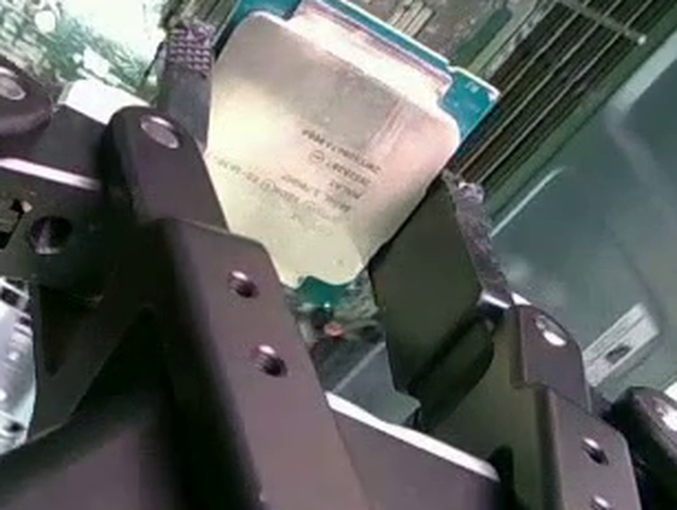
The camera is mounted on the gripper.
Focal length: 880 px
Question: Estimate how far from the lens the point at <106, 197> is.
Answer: about 10.1 centimeters

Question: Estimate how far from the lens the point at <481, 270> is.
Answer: about 13.4 centimeters

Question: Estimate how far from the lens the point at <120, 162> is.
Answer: about 10.0 centimeters

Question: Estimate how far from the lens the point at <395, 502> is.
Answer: about 8.4 centimeters

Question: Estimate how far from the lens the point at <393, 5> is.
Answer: about 34.4 centimeters

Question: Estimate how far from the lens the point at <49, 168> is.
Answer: about 9.9 centimeters

